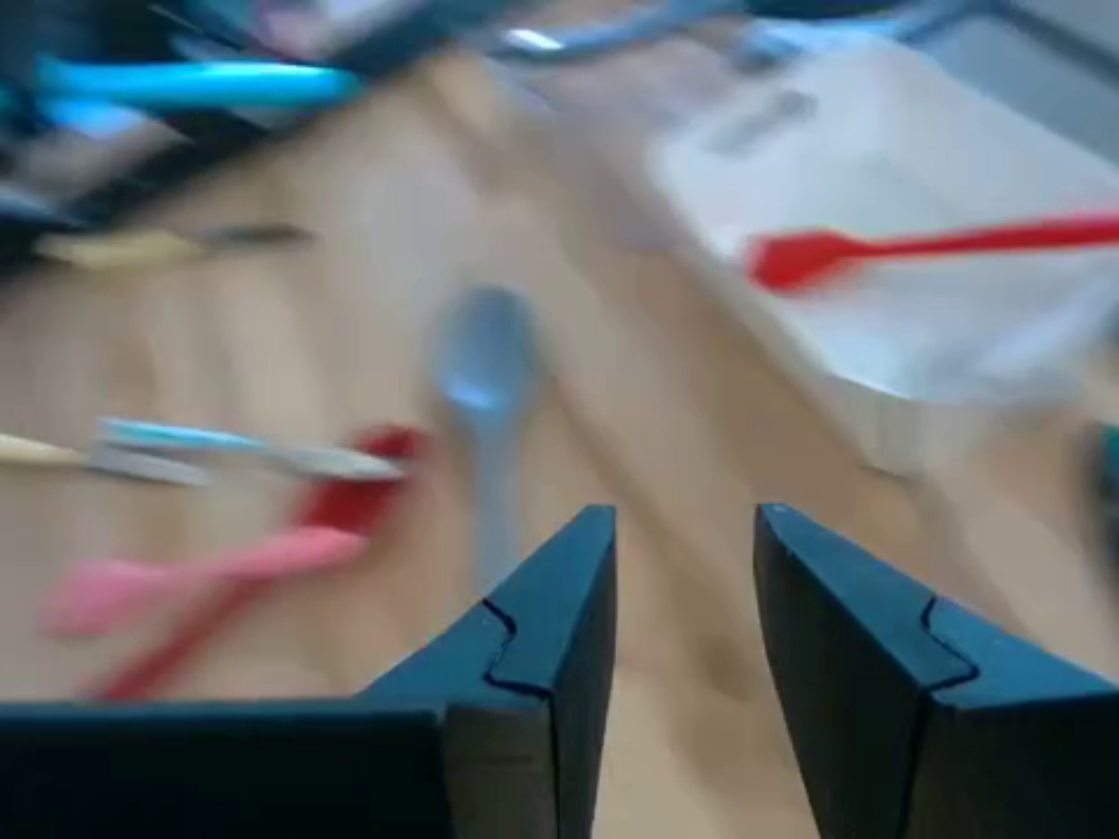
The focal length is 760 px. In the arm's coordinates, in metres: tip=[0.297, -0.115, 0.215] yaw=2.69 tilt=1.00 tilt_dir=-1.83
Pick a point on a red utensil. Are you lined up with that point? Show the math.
Red utensil: at (796, 257)
Going straight down, the gripper lands at: (828, 786)
Error right in the picture ≈ 0.022 m (as if seen from straight overhead; perspective puts the point's pixel left of the landing spot)
Error up in the picture ≈ 0.242 m
Picture right, in the arm's axes = (cos(yaw), sin(yaw)) = (cos(2.69), sin(2.69)) = (-0.900, 0.436)
Picture up, in the arm's axes = (-sin(yaw), cos(yaw)) = (-0.436, -0.900)
Move = error right × picture right + error up × picture up = 0.022 × (-0.900, 0.436) + 0.242 × (-0.436, -0.900) = (-0.125, -0.208) m
Goal = tip + move = (0.297, -0.115) + (-0.125, -0.208) = (0.172, -0.323) m
Distance to move = √((-0.125)² + (-0.208)²) = 0.243 m
Lined up (within 0.02 m)? 0.243 ≥ 0.02, so no
